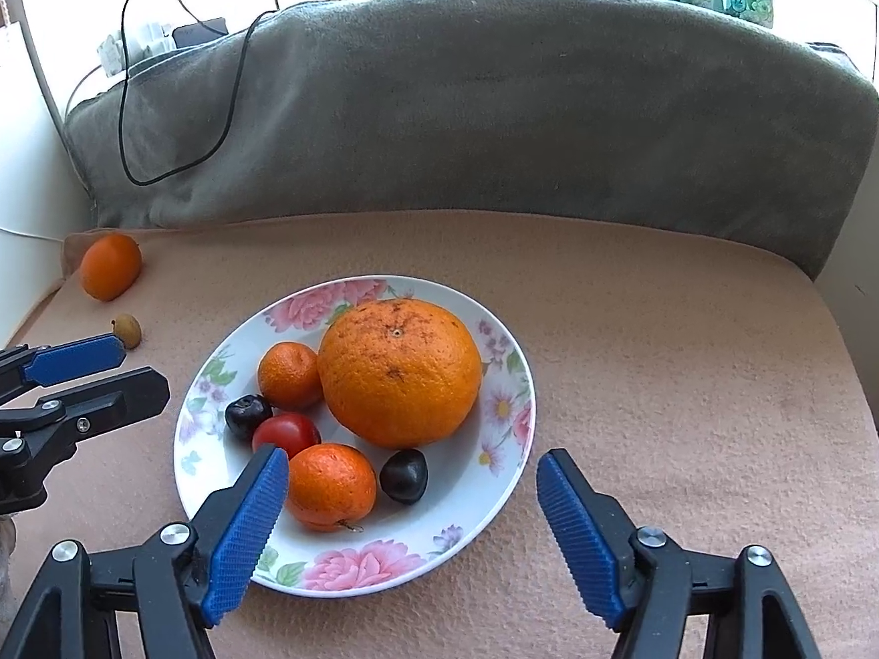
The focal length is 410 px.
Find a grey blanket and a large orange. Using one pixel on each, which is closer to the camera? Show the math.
Grey blanket: pixel (601, 105), depth ≈ 21.1 cm
Large orange: pixel (397, 365), depth ≈ 16.0 cm
Depths: 16.0 < 21.1
Answer: large orange
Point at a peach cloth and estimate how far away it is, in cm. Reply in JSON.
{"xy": [694, 373], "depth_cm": 19.4}
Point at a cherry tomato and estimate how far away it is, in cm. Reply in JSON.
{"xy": [289, 431], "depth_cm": 18.1}
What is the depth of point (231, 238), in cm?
36.9
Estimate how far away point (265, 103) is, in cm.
26.6
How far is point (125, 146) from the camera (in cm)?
31.9
